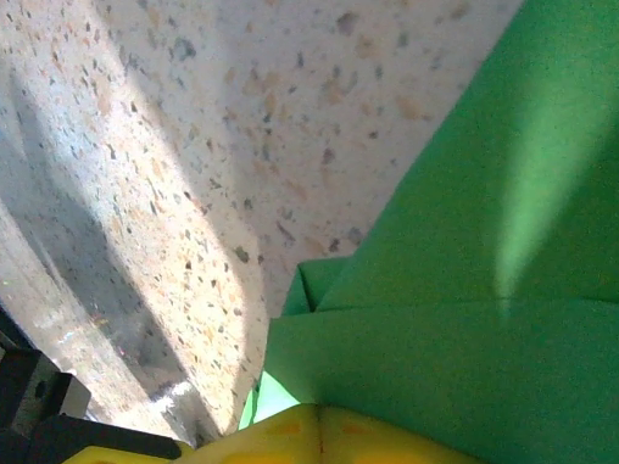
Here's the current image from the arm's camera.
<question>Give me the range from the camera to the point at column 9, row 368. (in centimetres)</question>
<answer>15.6</answer>
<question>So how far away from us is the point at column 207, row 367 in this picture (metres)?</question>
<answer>0.125</answer>
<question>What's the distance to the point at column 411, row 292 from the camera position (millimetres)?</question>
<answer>61</answer>
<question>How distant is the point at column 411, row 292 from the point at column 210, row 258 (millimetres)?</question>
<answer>51</answer>
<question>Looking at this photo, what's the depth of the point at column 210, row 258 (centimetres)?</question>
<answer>10.0</answer>
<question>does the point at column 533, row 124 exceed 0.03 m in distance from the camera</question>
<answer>yes</answer>
